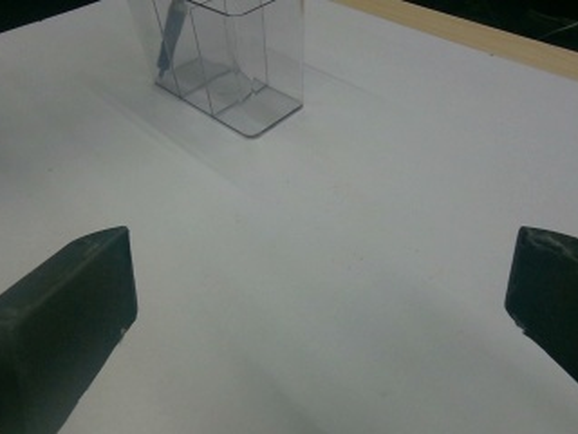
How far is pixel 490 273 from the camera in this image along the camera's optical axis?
0.654 ft

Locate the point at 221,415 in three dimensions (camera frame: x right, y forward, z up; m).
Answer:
(-0.028, 0.160, -0.082)

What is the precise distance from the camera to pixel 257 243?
0.713 feet

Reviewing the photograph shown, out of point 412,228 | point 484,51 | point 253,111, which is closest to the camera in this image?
point 412,228

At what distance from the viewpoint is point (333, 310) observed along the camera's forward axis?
189 mm

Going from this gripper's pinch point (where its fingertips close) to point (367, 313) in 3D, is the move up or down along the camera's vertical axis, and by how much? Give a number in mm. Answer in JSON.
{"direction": "down", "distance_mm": 38}

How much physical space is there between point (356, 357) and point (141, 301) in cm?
10.9

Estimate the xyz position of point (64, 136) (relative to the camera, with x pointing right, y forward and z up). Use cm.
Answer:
(-16.9, 29.0, 6.0)

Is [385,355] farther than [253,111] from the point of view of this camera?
No

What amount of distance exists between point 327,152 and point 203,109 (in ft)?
0.35

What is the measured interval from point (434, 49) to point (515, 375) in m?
0.29

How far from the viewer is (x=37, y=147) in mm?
282

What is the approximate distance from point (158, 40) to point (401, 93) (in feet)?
0.62

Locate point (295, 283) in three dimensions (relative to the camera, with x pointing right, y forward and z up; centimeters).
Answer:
(0.3, 20.0, -3.4)

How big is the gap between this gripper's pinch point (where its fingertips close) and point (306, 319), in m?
0.08

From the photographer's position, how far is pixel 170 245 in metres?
0.22

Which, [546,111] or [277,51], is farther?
[546,111]

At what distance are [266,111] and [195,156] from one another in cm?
6.1

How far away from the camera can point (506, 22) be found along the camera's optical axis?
1.48 m

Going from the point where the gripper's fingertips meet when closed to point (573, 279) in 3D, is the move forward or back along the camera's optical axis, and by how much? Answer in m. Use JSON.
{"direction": "back", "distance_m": 0.041}

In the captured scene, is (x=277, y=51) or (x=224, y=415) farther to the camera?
(x=277, y=51)

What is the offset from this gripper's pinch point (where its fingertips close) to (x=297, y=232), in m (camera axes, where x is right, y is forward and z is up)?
(-0.002, 0.109, 0.000)

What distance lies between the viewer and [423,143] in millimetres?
267

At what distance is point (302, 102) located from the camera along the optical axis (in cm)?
30.0

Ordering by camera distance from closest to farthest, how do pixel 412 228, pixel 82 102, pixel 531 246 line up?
pixel 531 246
pixel 412 228
pixel 82 102

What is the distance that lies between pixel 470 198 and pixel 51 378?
0.749 feet

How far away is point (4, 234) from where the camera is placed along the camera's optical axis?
228 mm
